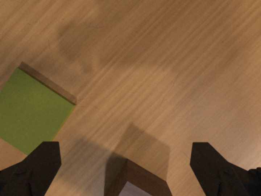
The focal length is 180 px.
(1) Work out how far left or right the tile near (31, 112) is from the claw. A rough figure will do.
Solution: 97 mm left
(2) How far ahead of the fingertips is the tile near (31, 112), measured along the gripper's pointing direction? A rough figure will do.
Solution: about 75 mm
